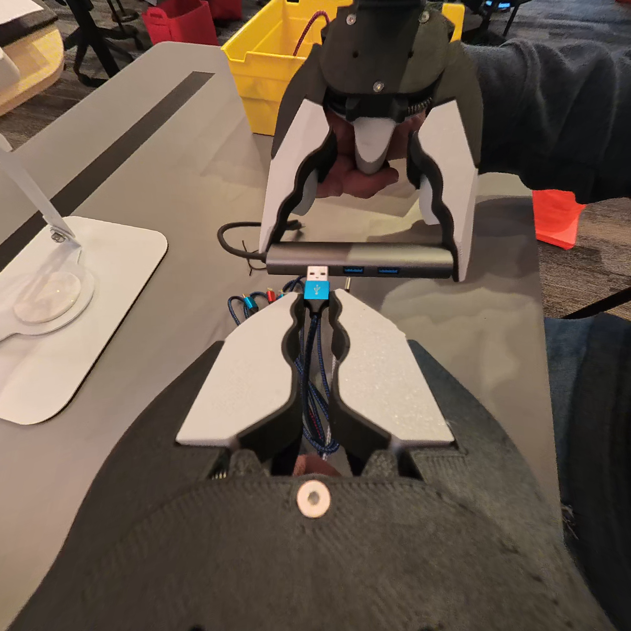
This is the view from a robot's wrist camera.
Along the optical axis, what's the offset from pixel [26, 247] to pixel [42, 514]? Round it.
-0.12 m
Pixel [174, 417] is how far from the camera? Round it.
0.07 m
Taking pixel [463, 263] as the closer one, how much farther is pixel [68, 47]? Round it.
1.78 m
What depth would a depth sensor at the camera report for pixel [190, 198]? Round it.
0.36 m
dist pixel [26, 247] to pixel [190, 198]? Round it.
0.20 m
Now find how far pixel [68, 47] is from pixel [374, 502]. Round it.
3.29 m
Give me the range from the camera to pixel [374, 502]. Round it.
0.05 m
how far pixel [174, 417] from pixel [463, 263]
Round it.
0.17 m
